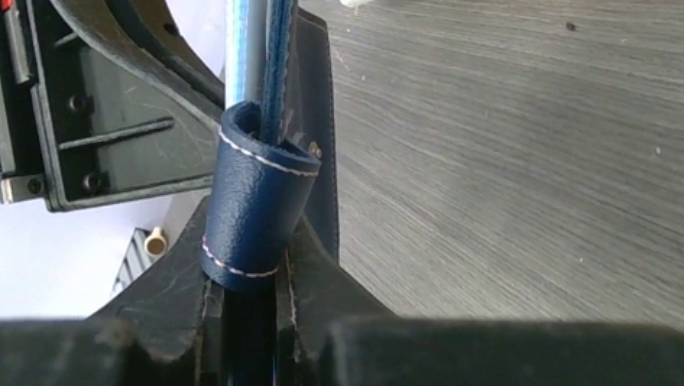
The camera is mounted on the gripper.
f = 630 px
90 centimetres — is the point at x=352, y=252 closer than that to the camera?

yes

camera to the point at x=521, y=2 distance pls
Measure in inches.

13.2 inches

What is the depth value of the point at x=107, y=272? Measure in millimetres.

805 millimetres

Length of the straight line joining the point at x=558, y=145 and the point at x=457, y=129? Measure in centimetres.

6.8 centimetres

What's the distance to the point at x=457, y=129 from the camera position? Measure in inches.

13.9 inches

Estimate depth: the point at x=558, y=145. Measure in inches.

11.6 inches

